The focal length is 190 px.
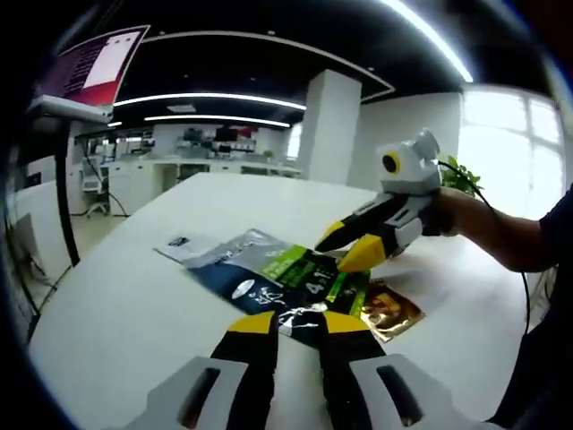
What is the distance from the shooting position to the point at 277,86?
134.20 inches

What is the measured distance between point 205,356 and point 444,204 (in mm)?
259

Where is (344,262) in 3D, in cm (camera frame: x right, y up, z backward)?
(4.5, -3.3, -16.7)

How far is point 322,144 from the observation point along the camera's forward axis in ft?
8.799

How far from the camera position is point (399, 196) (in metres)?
0.212

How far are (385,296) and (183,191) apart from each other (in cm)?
49.7

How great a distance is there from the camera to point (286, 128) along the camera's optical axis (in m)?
5.251

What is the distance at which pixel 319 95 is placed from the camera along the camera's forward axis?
2.484m

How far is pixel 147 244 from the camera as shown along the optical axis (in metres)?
0.174

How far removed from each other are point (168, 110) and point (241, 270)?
6.126m

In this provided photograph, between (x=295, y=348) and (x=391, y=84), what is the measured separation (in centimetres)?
376.2

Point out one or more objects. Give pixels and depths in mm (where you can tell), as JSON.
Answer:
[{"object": "white pillar", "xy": [327, 125], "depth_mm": 2593}, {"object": "small gold sachet", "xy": [391, 311], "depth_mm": 136}, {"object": "stand", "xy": [75, 108]}, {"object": "white table", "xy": [125, 296]}]

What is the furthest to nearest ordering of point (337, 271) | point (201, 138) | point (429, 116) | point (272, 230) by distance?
point (201, 138)
point (429, 116)
point (272, 230)
point (337, 271)

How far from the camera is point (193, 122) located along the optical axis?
441.0 centimetres

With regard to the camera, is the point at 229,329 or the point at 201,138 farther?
the point at 201,138

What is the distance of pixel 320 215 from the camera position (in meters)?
0.395

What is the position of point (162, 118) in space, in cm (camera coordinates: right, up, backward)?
(-400.4, 322.3, -397.1)

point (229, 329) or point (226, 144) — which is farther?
point (226, 144)
